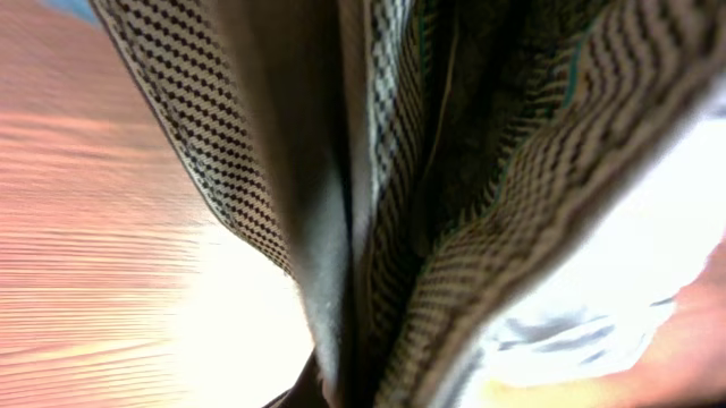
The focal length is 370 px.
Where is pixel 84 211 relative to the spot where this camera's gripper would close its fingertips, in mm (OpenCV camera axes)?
(-162, -30, 118)

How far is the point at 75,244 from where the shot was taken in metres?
0.221

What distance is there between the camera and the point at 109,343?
26.1 cm

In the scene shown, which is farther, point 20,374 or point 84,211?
point 20,374

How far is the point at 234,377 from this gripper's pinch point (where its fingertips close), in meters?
0.261

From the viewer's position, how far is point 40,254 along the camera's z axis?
21.9 centimetres

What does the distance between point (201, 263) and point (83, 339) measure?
10.2 centimetres

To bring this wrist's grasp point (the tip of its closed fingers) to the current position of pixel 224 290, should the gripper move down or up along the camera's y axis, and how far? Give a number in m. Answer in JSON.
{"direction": "down", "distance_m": 0.027}

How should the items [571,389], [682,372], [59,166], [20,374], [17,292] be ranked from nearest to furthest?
[59,166]
[17,292]
[20,374]
[571,389]
[682,372]

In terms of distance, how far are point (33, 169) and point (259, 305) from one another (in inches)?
6.23

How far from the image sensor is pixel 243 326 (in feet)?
0.925

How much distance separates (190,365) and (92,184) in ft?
0.530

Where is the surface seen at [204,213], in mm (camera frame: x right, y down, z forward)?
(-100, 5, 231)

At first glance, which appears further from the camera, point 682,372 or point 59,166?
point 682,372

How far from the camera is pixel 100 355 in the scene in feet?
0.865

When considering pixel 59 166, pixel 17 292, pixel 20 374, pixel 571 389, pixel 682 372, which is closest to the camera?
pixel 59 166

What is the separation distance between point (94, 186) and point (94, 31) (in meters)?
0.084

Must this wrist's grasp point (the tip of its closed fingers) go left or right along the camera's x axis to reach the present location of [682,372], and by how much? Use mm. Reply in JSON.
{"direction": "right", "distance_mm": 444}

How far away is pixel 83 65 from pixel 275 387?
277 mm

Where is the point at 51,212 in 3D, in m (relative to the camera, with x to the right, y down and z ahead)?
(-0.179, 0.004, 0.209)

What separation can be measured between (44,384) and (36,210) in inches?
5.79

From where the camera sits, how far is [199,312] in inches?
10.46

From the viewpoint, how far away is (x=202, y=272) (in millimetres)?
250

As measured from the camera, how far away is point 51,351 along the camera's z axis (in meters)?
0.252

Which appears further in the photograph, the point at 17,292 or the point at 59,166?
the point at 17,292

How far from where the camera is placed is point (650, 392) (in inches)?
20.25

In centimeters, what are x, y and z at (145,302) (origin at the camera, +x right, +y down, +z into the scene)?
(-15.0, 6.7, 25.1)
